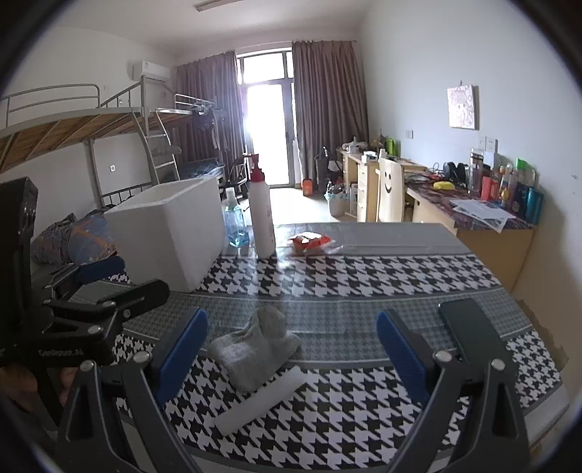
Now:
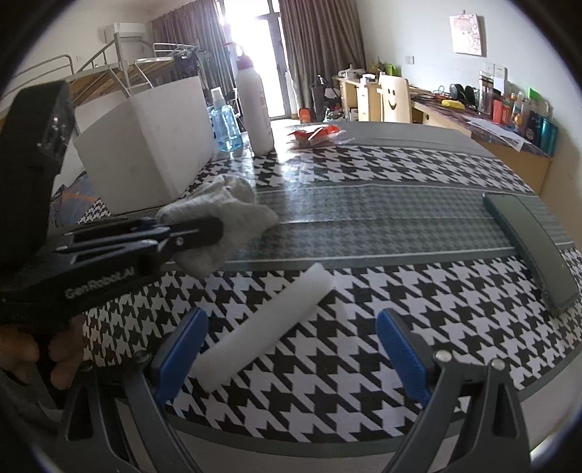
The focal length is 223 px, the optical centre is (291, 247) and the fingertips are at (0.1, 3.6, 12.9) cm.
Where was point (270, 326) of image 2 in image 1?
[264, 402]
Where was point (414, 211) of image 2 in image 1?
[374, 325]
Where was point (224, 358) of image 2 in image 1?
[234, 418]
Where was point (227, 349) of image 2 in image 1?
[237, 413]
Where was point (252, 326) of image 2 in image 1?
[253, 401]
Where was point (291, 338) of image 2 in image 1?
[276, 409]
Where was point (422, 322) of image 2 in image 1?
[360, 406]
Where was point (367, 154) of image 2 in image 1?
[350, 267]
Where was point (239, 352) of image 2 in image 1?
[244, 414]
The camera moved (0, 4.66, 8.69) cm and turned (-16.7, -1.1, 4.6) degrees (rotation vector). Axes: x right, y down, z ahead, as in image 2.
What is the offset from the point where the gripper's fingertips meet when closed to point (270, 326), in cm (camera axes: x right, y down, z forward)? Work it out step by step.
In image 1: (264, 402)
Lens distortion: too large to triangulate
Depth ≈ 12.5 cm
Right of the camera ≈ -1.2 cm
Down from the camera ≈ 4.6 cm
Offset = (right, down, depth) - fingertips = (-1.2, 4.6, 12.5) - (0.1, 3.6, 12.9) = (-1.3, 1.0, -0.4) cm
Between the fingers? yes
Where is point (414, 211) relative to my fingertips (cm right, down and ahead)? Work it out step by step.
In image 1: (374, 325)
Lens distortion: too large to triangulate
Depth ≈ 18.7 cm
Right of the camera ≈ 11.7 cm
Down from the camera ≈ -3.5 cm
Offset = (right, down, depth) - fingertips = (11.7, -3.5, 18.7) - (0.1, 3.6, 12.9) = (11.6, -7.1, 5.8) cm
Between the fingers? no
